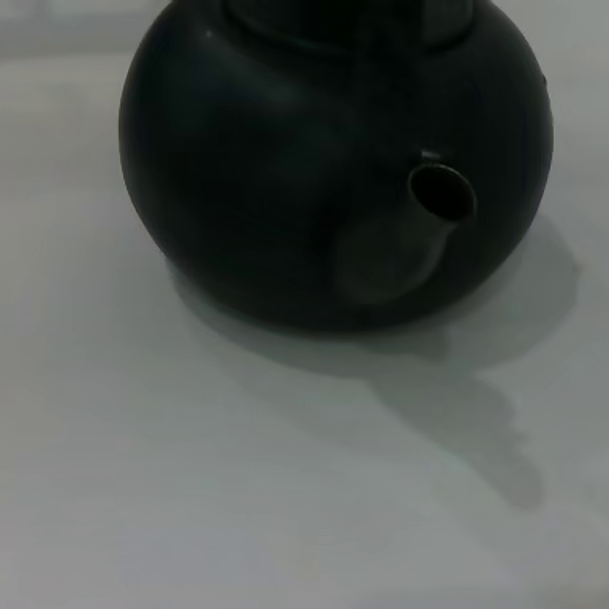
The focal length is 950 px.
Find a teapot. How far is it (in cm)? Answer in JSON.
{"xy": [334, 144], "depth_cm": 23.8}
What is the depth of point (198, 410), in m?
0.272
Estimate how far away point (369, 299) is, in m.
0.252
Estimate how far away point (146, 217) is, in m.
0.279
